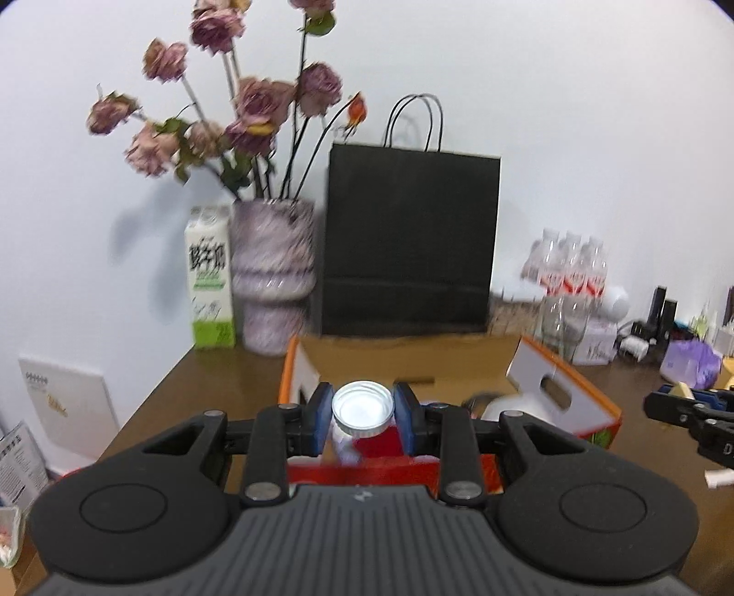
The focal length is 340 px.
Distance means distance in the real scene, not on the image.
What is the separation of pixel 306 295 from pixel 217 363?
7.00 inches

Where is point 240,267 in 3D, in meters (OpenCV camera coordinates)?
(-0.185, -0.058, 0.488)

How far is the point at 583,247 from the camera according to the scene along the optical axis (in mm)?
606

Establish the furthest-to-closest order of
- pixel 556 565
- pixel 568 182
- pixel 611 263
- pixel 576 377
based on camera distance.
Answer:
pixel 611 263 → pixel 568 182 → pixel 576 377 → pixel 556 565

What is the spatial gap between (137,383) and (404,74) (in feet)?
2.897

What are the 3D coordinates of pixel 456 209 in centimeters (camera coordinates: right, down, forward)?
(13.7, -14.4, 48.1)

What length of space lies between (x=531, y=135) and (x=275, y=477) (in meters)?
0.696

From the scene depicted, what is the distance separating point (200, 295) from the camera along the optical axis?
0.516m

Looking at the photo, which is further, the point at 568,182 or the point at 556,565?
the point at 568,182

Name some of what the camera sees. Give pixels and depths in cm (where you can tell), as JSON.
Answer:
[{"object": "open cardboard box", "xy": [413, 362], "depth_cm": 46.5}, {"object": "milk carton", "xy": [210, 280], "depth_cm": 51.4}, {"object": "black paper bag", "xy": [408, 243], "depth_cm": 49.8}, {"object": "small glass jar", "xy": [362, 410]}]

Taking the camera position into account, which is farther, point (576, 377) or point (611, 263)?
point (611, 263)

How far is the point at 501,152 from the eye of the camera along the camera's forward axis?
0.558 metres

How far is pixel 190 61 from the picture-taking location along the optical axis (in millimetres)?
475

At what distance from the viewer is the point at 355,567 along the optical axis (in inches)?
1.58

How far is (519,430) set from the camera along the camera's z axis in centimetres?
8.4

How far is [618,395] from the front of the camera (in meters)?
0.428

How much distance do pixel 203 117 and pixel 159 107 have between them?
113 mm

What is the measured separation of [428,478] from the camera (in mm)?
236
